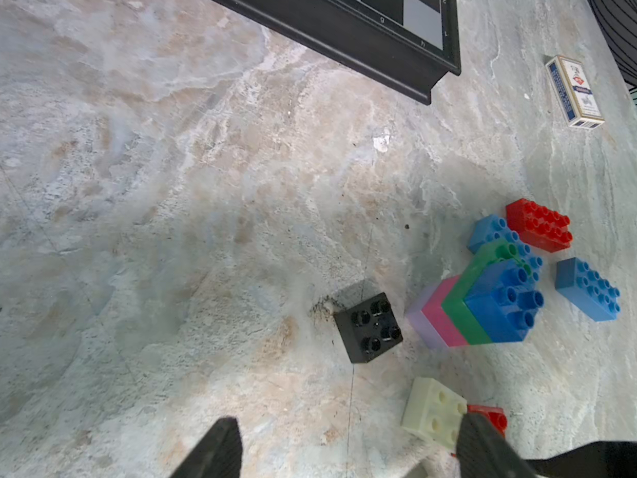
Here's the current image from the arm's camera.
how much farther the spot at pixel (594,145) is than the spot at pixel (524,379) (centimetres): 16.2
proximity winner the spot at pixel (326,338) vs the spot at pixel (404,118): spot at pixel (326,338)
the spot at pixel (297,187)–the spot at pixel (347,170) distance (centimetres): 4.4
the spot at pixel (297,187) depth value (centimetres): 24.2
